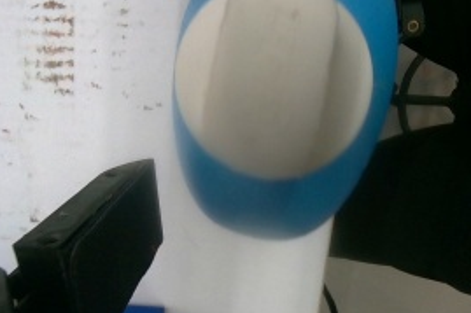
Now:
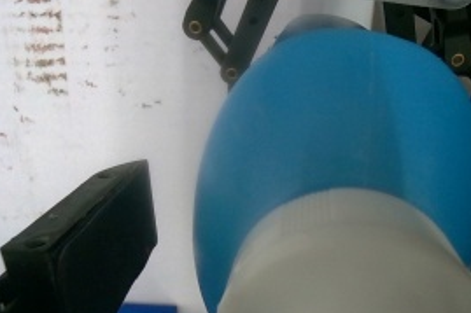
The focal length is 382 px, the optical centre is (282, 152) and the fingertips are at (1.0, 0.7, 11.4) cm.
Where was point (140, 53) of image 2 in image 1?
[146, 58]
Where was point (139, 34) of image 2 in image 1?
[145, 41]
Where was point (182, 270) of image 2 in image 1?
[172, 272]
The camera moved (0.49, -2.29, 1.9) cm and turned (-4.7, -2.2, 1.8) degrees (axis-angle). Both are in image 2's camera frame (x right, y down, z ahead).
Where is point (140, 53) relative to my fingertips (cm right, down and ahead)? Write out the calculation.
Match in image 1: (146, 58)
Lens distortion: small
With the camera's turn undone = (146, 58) rotated by (4.7, 2.2, -1.8) degrees = (156, 30)
Shift in y = 30 - 53 = -23 px
Pixels from centre = 30 - 152 = -122 px
Depth = (focal length × move down - pixels from centre × move ahead) / shift = (382 × (-2.29) - (-122) × 1.9) / (-23) = (-874.78 - (-231.8)) / (-23) = -642.98 / (-23) = 28.0 cm
Right of the camera = (x - centre x) × depth / focal length = (140 - 282) × 28.0 / 382 = -10.4 cm
Down from the camera = (y - centre y) × depth / focal length = (53 - 152) × 28.0 / 382 = -7.3 cm
From the fingertips = (right, down, depth) - fingertips = (-10.4, -7.3, 28.0) - (1.0, 0.7, 11.4) = (-11.4, -8.0, 16.6) cm
Is that point where the fingertips would close? no
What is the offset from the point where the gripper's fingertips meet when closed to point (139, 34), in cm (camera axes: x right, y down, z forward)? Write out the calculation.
Match in image 1: (145, 41)
Lens distortion: small
With the camera's turn undone = (145, 41) rotated by (4.7, 2.2, -1.8) degrees = (154, 12)
Shift in y = 12 - 34 = -22 px
Pixels from centre = 12 - 152 = -140 px
Depth = (focal length × move down - pixels from centre × move ahead) / shift = (382 × (-2.29) - (-140) × 1.9) / (-22) = (-874.78 - (-266)) / (-22) = -608.78 / (-22) = 27.7 cm
Right of the camera ≈ -10.5 cm
Down from the camera ≈ -8.7 cm
From the fingertips = (right, down, depth) - fingertips = (-10.5, -8.7, 27.7) - (1.0, 0.7, 11.4) = (-11.5, -9.4, 16.3) cm
Is that point where the fingertips would close? no
